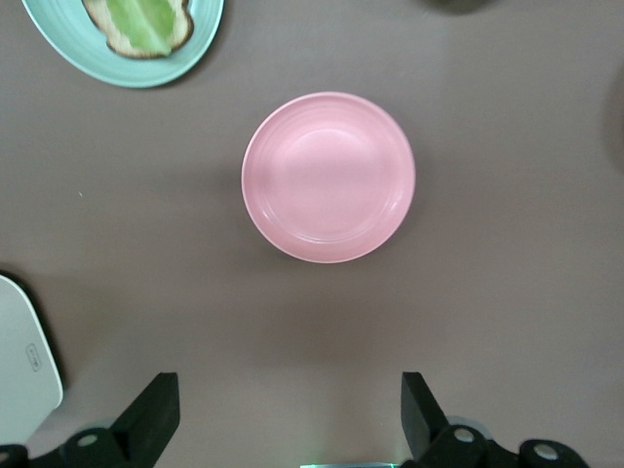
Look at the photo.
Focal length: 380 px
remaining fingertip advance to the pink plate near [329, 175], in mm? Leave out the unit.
297
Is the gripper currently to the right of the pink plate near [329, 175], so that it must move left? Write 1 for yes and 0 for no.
0
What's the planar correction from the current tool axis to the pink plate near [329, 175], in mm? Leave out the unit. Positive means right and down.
[26, -111]
